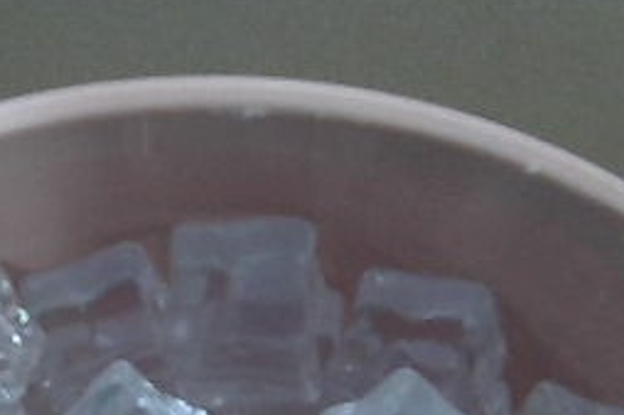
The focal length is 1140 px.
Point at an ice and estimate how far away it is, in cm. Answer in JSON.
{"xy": [436, 327], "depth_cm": 17.9}
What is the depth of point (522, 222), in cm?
14.3
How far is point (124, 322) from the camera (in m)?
0.180
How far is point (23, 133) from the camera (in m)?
0.127
